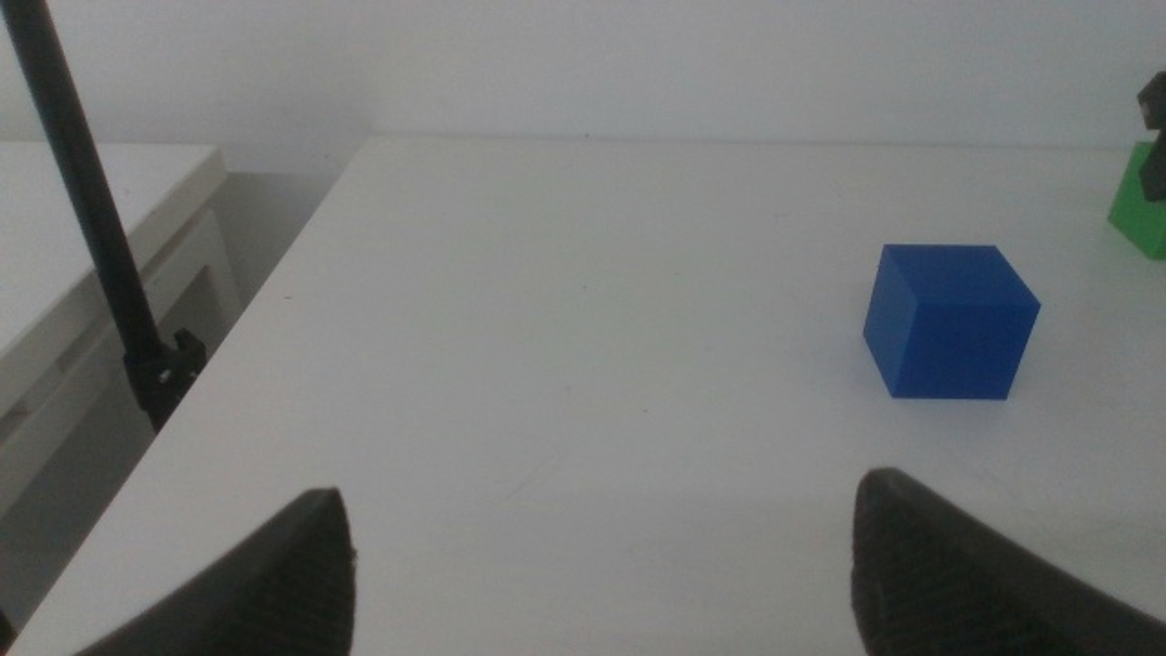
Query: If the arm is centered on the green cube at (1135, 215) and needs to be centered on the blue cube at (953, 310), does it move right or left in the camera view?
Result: left
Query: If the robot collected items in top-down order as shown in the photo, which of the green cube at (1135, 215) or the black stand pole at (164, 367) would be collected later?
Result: the black stand pole
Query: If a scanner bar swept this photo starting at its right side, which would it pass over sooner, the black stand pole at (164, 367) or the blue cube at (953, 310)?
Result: the blue cube
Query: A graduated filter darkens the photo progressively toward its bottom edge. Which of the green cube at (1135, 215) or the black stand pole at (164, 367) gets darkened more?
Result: the black stand pole
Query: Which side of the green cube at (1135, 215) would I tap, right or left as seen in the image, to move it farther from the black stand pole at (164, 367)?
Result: left
